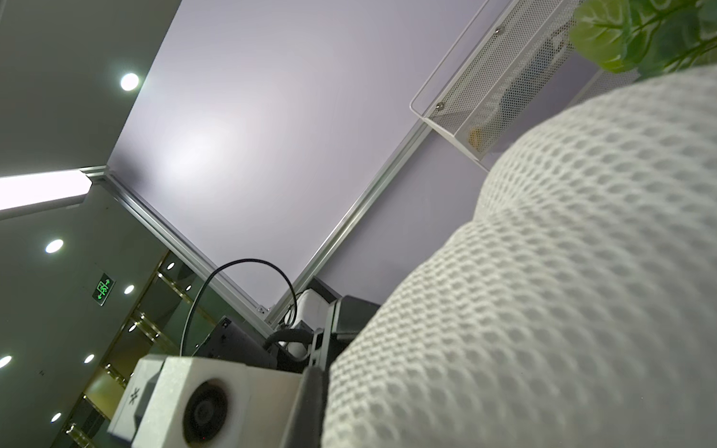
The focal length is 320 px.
What's the depth to the spot at column 174, row 214? No need to be exact.
Answer: ~0.73 m
What's the as-the-crow-flies distance from the spot at column 226, row 124 to the spot at column 286, row 29? No need to be exact.
Answer: ~0.22 m
What's the camera's distance to the spot at column 431, row 209? No need to be exact.
Answer: ~0.65 m
